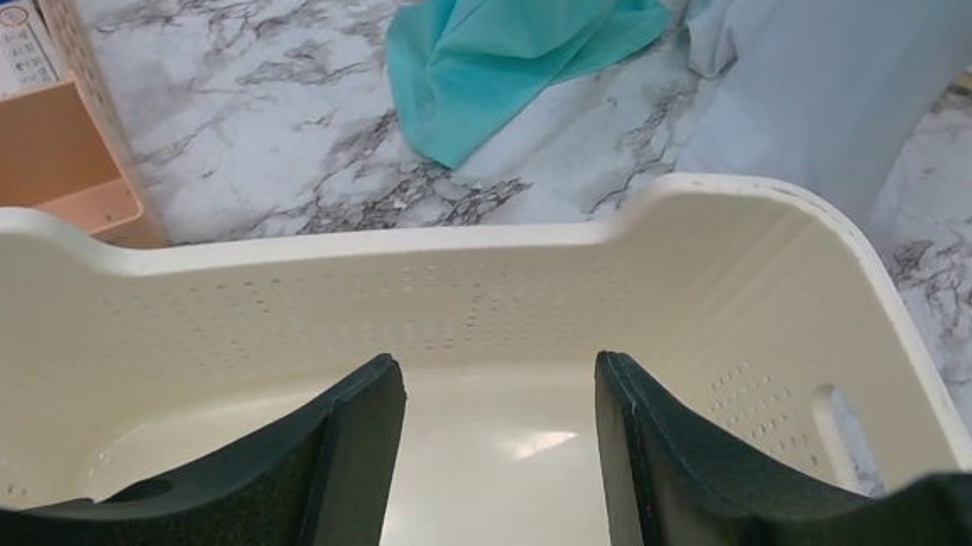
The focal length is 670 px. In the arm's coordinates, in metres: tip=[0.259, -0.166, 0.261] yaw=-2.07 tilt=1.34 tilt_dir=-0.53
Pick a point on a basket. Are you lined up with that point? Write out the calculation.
Basket: pixel (131, 360)
Spot straight below the gripper: (455, 514)
Offset right in the picture ~ -0.149 m
Offset up in the picture ~ 0.052 m
Picture right, in the arm's axes = (cos(yaw), sin(yaw)) = (cos(-2.07), sin(-2.07)) = (-0.479, -0.878)
Picture up, in the arm's axes = (-sin(yaw), cos(yaw)) = (0.878, -0.479)
Move = offset right * picture right + offset up * picture up = -0.149 * (-0.479, -0.878) + 0.052 * (0.878, -0.479) = (0.117, 0.106) m
New position = tip + move = (0.259, -0.166) + (0.117, 0.106) = (0.376, -0.060) m
Length of the move = sqrt(0.117**2 + 0.106**2) = 0.158 m
Lined up (within 0.02 m)? 0.158 >= 0.02, so no
